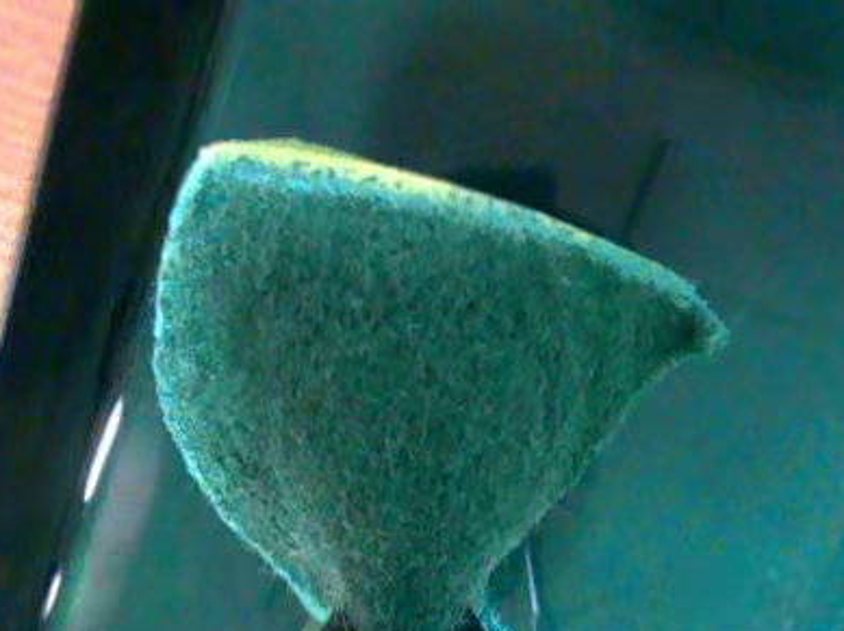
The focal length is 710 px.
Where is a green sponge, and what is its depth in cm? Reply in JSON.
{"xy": [413, 337], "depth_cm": 8.4}
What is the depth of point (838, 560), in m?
0.151
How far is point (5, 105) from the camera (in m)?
0.149
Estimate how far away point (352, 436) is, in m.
0.086
